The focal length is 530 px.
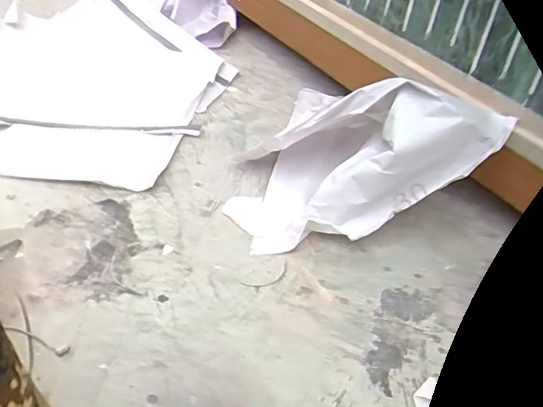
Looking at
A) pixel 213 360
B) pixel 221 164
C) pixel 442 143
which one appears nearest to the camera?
pixel 213 360

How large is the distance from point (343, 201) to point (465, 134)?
0.172 m

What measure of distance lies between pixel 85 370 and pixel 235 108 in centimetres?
55.7

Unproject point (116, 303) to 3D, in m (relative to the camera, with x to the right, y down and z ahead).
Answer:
(-0.181, 0.117, 0.616)

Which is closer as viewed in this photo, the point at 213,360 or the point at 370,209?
the point at 213,360

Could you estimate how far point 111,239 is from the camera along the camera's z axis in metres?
0.689

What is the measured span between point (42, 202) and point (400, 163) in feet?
1.599

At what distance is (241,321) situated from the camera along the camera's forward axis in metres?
0.610

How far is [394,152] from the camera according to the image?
0.645 m

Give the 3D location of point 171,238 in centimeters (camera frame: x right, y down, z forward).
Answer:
(-13.2, 4.6, 69.8)

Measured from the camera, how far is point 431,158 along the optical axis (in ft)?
2.158

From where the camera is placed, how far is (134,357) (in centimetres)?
56.4

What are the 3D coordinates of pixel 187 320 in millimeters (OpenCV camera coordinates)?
(-96, 134, 605)

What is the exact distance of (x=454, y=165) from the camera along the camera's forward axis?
2.160 feet

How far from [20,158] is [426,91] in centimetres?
73.9

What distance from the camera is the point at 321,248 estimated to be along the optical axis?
0.710 metres

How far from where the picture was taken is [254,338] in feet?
1.943

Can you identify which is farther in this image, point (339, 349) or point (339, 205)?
point (339, 205)

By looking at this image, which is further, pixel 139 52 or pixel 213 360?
pixel 139 52

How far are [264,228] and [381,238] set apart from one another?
16.1 cm

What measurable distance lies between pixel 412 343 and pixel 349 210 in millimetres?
187

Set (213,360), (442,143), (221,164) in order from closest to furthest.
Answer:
(213,360) < (442,143) < (221,164)

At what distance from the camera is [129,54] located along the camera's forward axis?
3.735 feet
